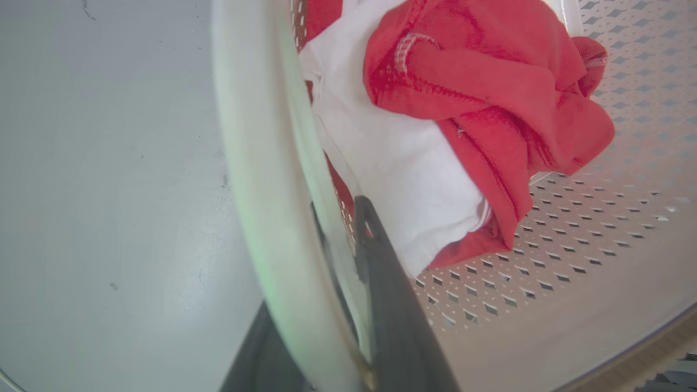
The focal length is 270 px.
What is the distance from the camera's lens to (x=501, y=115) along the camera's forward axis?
0.15m

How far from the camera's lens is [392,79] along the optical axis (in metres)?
0.15

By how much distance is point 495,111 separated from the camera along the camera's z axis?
0.498 feet

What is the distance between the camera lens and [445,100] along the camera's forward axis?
14.4 cm

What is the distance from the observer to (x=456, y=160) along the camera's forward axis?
0.16m

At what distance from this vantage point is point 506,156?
158 mm

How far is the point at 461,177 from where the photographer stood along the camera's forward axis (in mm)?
163

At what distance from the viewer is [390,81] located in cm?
15.0
